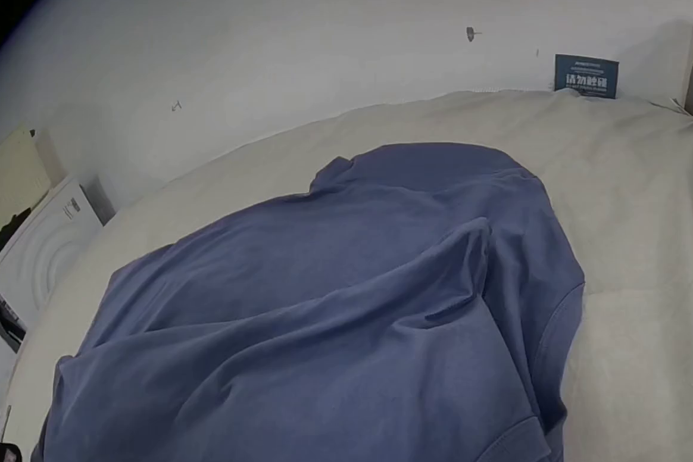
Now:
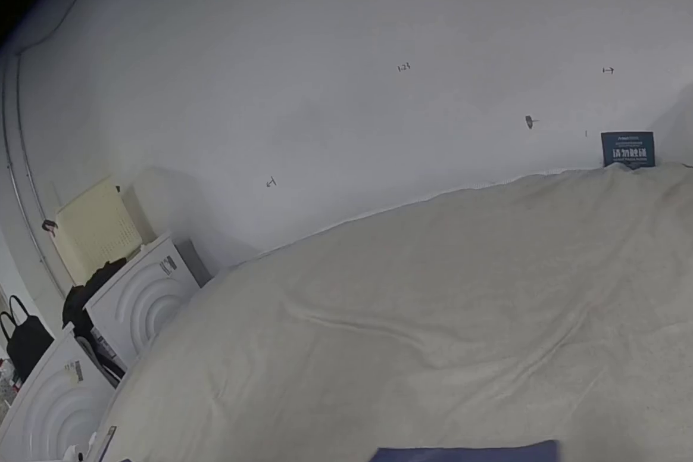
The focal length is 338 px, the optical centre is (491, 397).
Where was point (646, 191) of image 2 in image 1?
[594, 118]
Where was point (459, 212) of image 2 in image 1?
[356, 128]
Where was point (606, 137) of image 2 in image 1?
[561, 59]
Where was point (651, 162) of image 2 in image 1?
[610, 94]
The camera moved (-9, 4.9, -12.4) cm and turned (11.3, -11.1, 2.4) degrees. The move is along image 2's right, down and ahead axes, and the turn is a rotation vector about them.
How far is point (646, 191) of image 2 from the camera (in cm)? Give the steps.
Same point in image 1: (594, 118)
Lens distortion: too large to triangulate
Depth ≈ 61.3 cm
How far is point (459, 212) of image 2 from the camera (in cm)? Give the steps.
Same point in image 1: (356, 128)
Lens distortion: too large to triangulate
Depth ≈ 71.7 cm
